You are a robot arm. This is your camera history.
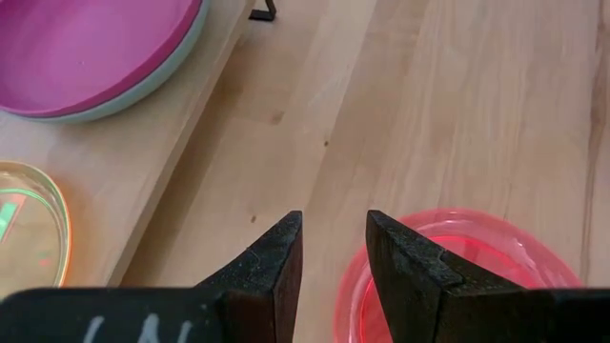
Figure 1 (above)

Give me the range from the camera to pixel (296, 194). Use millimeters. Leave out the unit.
242
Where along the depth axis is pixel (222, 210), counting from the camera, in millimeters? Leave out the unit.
246
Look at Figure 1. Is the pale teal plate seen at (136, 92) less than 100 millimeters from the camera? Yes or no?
No.
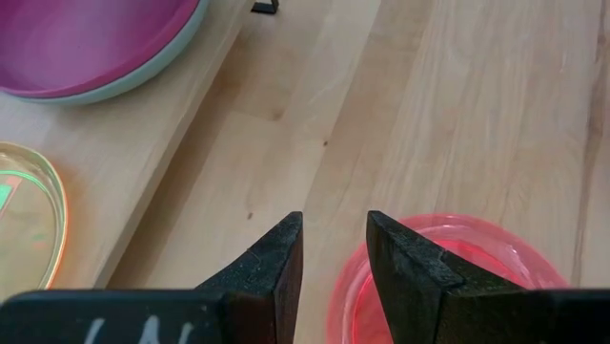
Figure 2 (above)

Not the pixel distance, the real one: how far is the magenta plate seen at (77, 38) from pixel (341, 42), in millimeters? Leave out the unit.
219
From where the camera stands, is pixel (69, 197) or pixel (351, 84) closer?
pixel (69, 197)
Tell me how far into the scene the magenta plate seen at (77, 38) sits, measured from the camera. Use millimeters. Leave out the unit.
241
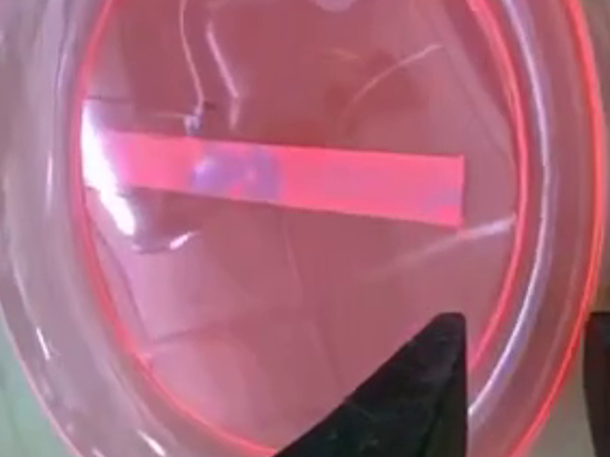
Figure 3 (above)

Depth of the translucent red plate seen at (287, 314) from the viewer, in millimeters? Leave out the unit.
146
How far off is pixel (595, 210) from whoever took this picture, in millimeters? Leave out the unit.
104
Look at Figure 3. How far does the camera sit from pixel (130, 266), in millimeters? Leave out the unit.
175
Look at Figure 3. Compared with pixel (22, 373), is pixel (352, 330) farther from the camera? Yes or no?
No.
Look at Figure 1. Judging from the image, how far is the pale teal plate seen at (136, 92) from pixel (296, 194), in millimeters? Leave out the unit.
132
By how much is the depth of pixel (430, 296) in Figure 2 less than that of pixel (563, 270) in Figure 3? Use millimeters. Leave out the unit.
45
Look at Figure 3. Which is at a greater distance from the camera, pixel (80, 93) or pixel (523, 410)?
pixel (80, 93)
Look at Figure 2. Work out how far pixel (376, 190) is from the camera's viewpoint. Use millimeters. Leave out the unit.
234
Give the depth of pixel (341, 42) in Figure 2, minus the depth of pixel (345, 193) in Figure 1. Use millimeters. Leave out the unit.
49
